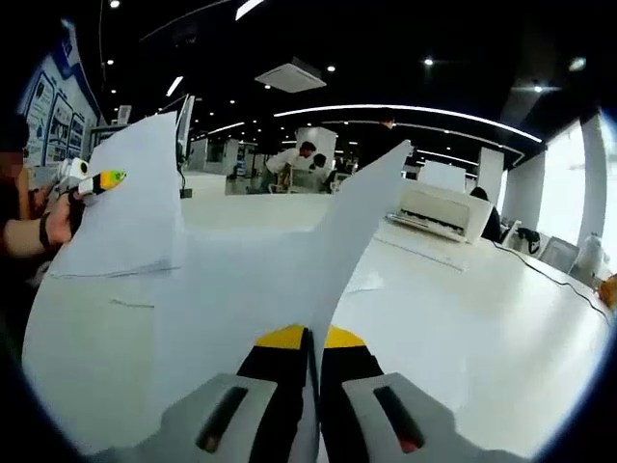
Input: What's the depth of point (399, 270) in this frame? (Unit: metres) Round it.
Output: Point (399, 270) sits about 0.27 metres away.
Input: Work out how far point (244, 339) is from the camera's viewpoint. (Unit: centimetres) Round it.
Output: 12 centimetres.
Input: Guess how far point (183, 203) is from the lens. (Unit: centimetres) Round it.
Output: 51 centimetres from the camera.
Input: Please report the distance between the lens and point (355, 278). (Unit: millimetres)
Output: 235 millimetres from the camera.
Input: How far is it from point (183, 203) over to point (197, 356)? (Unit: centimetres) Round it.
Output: It comes to 54 centimetres.
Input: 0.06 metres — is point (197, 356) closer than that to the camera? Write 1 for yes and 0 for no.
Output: 0
